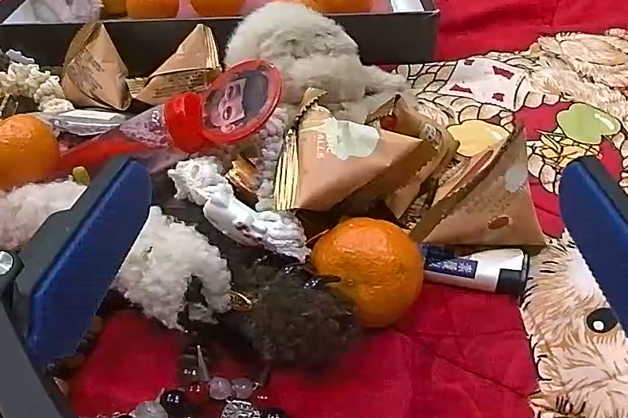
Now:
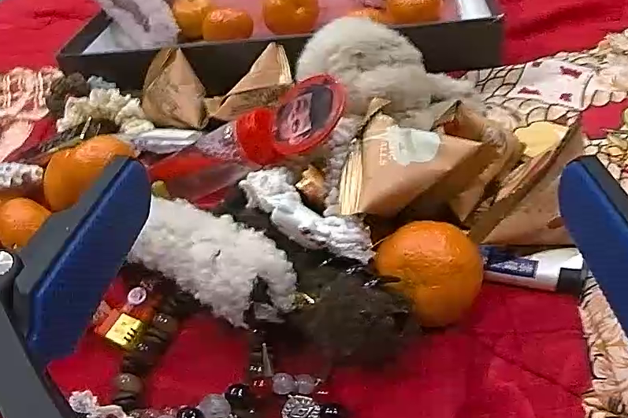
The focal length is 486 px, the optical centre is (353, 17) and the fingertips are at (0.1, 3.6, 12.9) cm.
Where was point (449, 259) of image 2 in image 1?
[392, 258]
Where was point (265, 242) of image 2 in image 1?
[197, 237]
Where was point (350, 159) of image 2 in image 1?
[285, 151]
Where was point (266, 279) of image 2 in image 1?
[201, 278]
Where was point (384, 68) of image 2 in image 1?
[319, 57]
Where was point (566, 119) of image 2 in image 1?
[500, 119]
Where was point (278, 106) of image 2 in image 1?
[207, 91]
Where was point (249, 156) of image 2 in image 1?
[177, 143]
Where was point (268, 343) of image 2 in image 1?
[202, 345]
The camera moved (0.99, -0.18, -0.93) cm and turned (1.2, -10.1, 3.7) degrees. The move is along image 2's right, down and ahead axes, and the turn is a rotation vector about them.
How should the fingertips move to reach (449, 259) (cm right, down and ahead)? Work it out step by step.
Match in image 1: (392, 258)
Lens distortion: too large to triangulate
Estimated depth ≈ 14.5 cm
Right of the camera ≈ 3.2 cm
Down from the camera ≈ 8.0 cm
Offset = (right, down, depth) − fingertips = (3.2, 8.0, 14.5) − (0.1, 3.6, 12.9) = (3.1, 4.4, 1.6) cm
Is that point where the fingertips would close? no
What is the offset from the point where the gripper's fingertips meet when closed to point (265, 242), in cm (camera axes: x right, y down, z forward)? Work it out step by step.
Match in image 1: (197, 237)
Lens distortion: too large to triangulate
Estimated depth ≈ 15.0 cm
Right of the camera ≈ -3.0 cm
Down from the camera ≈ 7.6 cm
Offset = (right, down, depth) − fingertips = (-3.0, 7.6, 15.0) − (0.1, 3.6, 12.9) = (-3.1, 4.0, 2.1) cm
Is that point where the fingertips would close? no
